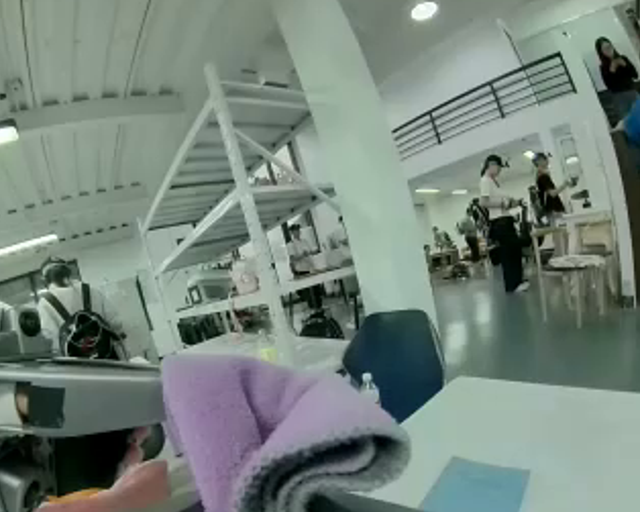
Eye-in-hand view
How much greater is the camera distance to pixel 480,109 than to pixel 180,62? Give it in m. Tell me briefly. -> 3.65 m behind.
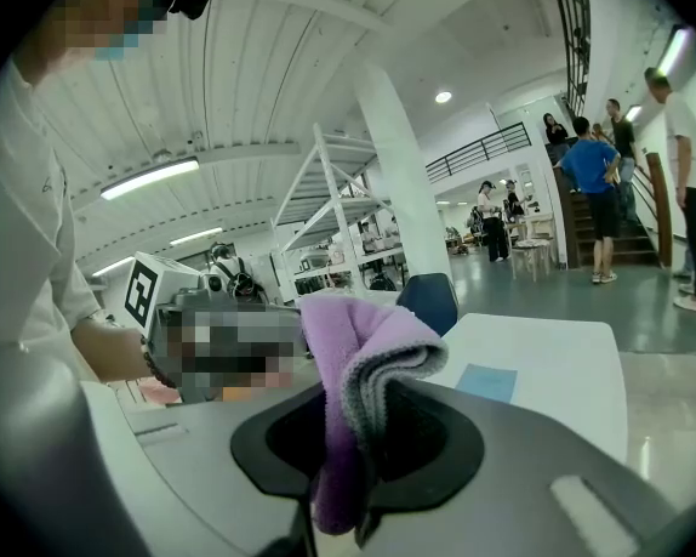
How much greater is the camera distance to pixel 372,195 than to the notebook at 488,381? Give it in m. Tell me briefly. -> 0.91 m behind.
